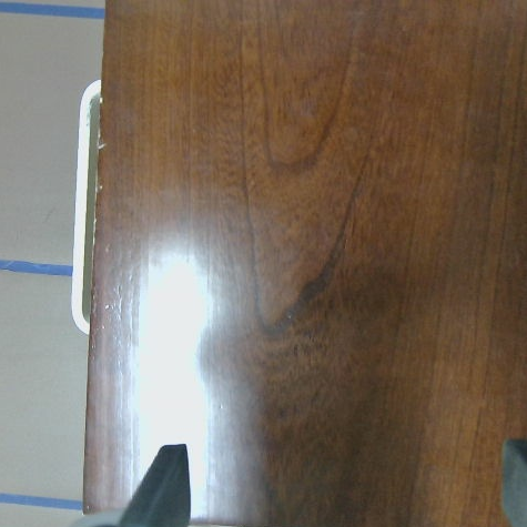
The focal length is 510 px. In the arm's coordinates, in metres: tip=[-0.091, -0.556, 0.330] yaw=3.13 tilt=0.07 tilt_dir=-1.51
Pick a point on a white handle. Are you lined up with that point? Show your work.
White handle: at (83, 147)
Where the gripper would land: (328, 362)
Gap right in the picture: about -0.162 m
Gap up in the picture: about 0.136 m
Picture right, in the arm's axes = (cos(yaw), sin(yaw)) = (cos(3.13), sin(3.13)) = (-1.000, 0.012)
Picture up, in the arm's axes = (-sin(yaw), cos(yaw)) = (-0.012, -1.000)
Move = gap right * picture right + gap up * picture up = -0.162 * (-1.000, 0.012) + 0.136 * (-0.012, -1.000) = (0.160, -0.138) m
New position = tip + move = (-0.091, -0.556) + (0.160, -0.138) = (0.069, -0.694) m
Length of the move = sqrt(0.160^2 + (-0.138)^2) = 0.211 m
Lined up (within 0.02 m)? 0.211 >= 0.02, so no
